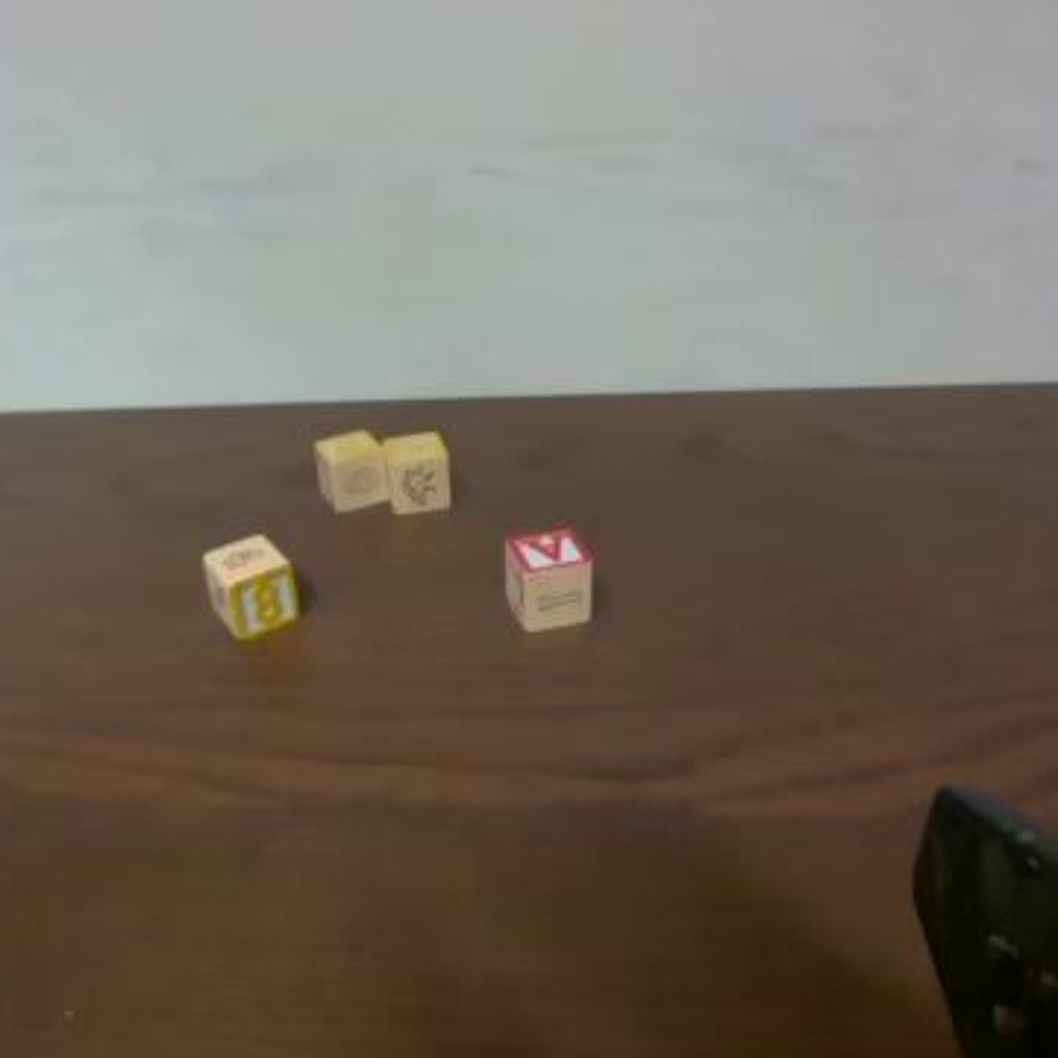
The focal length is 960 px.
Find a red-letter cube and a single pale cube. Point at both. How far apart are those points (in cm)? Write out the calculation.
Red-letter cube: at (545, 577), depth ≈ 38.7 cm
Single pale cube: at (254, 589), depth ≈ 39.9 cm
Gap in the image plane ≈ 12.0 cm
Depth gap = 39.9 - 38.7 = 1.2 cm
Straight-line distance = √(gap in the image plane² + depth gap²) = √(12.0² + 1.2²) = 12.1 cm
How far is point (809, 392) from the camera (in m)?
0.581
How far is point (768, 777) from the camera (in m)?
0.320
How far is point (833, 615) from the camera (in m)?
0.393
